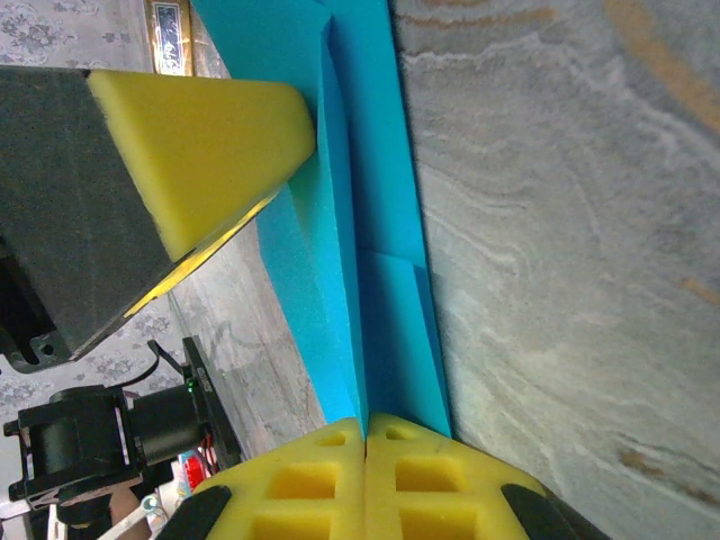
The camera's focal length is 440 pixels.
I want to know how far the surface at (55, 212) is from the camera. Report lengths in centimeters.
approx. 8.0 centimeters

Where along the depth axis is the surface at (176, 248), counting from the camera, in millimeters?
approx. 80 millimeters

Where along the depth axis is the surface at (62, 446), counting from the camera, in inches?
approx. 13.3 inches

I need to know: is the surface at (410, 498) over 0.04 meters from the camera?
yes

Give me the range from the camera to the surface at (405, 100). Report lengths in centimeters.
approx. 7.3 centimeters

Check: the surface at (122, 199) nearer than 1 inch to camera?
no

